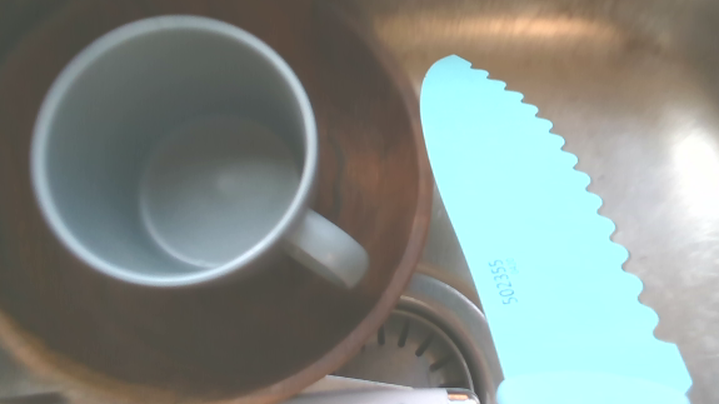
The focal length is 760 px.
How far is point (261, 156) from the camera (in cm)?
31.9
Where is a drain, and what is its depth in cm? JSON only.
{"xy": [425, 347], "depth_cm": 32.9}
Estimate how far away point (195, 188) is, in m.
0.316
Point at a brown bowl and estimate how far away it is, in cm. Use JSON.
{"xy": [375, 160], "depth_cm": 32.6}
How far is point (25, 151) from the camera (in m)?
0.288
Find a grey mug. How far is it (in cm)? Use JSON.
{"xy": [174, 153], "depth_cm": 31.9}
